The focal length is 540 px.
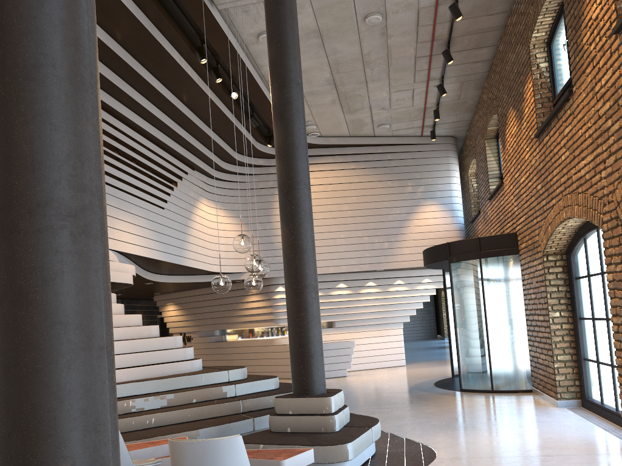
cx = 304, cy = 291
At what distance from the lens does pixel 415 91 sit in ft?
36.8

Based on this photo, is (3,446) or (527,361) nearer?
(3,446)

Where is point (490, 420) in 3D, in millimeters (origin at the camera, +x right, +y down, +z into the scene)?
(2476, 1734, 7140)

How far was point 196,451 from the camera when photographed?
12.0 feet

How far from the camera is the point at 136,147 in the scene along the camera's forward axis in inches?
384

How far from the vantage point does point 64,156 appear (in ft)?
5.12

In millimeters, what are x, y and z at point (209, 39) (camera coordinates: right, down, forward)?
(-1470, -3879, 8242)

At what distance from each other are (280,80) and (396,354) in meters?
10.9

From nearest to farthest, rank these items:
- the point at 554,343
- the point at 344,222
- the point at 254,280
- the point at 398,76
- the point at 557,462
the point at 254,280
the point at 557,462
the point at 554,343
the point at 398,76
the point at 344,222

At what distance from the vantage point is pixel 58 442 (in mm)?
1484

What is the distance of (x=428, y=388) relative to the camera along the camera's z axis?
10.6 meters

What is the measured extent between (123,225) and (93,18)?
299 inches

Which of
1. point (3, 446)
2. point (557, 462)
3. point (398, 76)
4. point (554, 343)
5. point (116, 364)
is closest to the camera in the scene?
point (3, 446)

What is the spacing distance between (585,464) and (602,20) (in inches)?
163

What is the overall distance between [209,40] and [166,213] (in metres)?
3.59

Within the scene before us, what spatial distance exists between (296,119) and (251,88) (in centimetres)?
463

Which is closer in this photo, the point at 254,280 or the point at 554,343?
the point at 254,280

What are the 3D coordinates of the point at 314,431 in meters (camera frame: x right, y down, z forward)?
(0.10, 1.45, 5.53)

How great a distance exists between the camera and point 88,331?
1571 millimetres

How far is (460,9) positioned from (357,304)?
26.9 ft

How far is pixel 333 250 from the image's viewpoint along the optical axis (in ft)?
45.7

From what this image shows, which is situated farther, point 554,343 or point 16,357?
point 554,343

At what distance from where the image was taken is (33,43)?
1.54m
